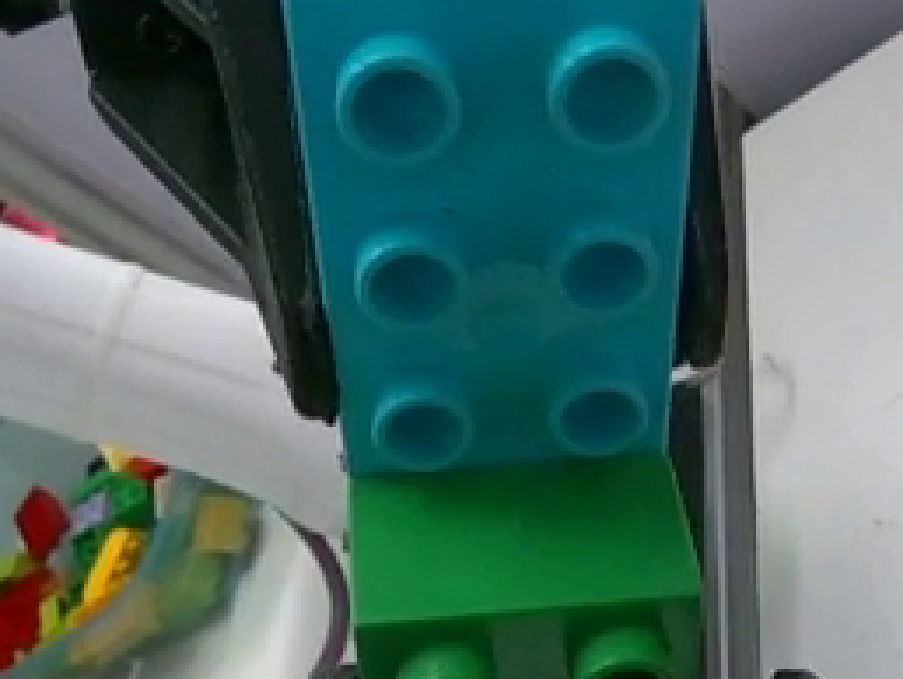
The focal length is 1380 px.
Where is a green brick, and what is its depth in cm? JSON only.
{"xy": [523, 596], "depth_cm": 12.2}
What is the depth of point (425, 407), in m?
0.126
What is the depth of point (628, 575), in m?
0.124
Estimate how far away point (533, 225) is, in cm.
11.5
